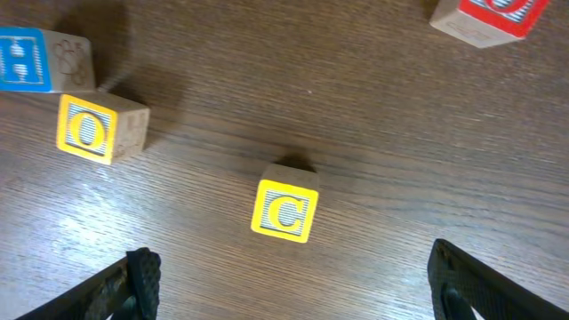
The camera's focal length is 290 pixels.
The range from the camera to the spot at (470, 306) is 0.079 metres.
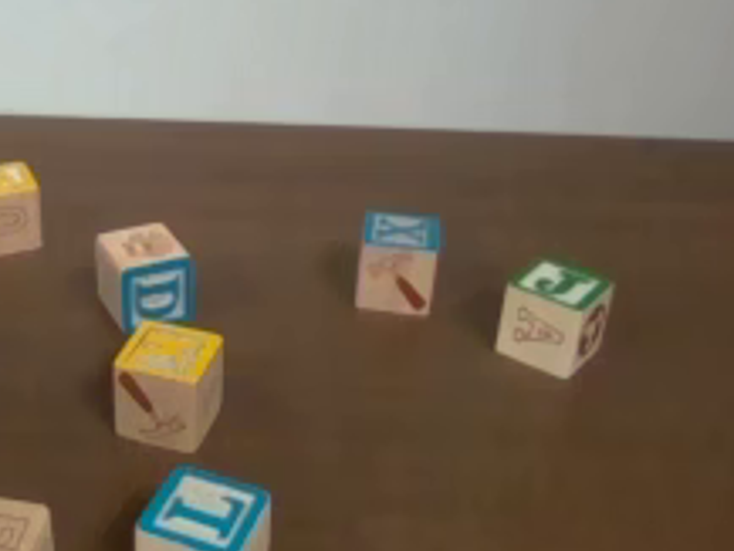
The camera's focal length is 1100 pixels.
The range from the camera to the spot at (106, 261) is 0.432 metres.
